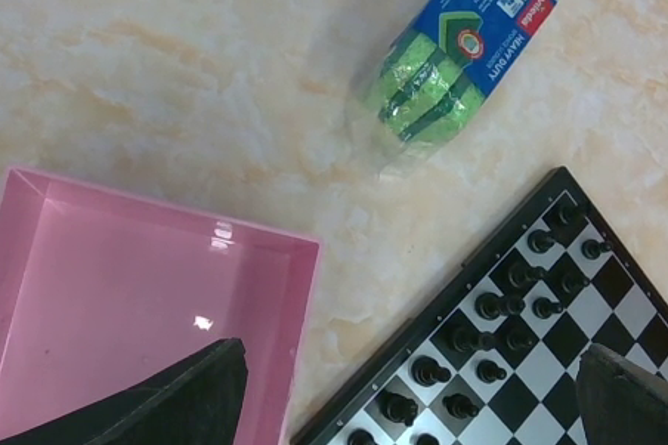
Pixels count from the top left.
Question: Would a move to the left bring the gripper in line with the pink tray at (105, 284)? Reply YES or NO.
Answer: YES

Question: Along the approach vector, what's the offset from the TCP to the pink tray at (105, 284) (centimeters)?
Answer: 12.7 centimeters

